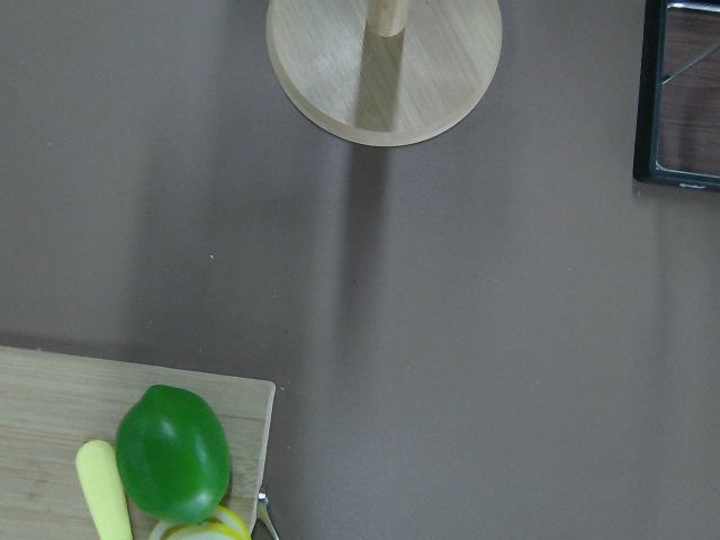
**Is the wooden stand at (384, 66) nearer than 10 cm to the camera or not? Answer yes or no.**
no

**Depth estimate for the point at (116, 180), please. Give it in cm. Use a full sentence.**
From the lens, the point at (116, 180) is about 32.5 cm away.

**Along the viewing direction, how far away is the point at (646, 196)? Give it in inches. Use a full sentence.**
The z-distance from the camera to the point at (646, 196) is 13.3 in.

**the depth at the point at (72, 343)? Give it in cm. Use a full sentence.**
From the viewpoint of this photo, the point at (72, 343) is 31.5 cm away.

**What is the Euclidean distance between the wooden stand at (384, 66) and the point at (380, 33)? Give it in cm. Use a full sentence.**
Measured in 3D, the distance from the wooden stand at (384, 66) to the point at (380, 33) is 2.1 cm.

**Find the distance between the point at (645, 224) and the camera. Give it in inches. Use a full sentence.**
From the lens, the point at (645, 224) is about 13.2 in away.

